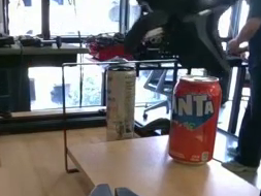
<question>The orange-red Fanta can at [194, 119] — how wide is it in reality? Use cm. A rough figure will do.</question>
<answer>roughly 6 centimeters</answer>
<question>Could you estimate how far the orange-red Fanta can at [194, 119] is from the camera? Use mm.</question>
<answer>roughly 467 millimeters</answer>
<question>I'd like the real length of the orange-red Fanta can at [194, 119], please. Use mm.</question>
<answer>roughly 124 millimeters</answer>
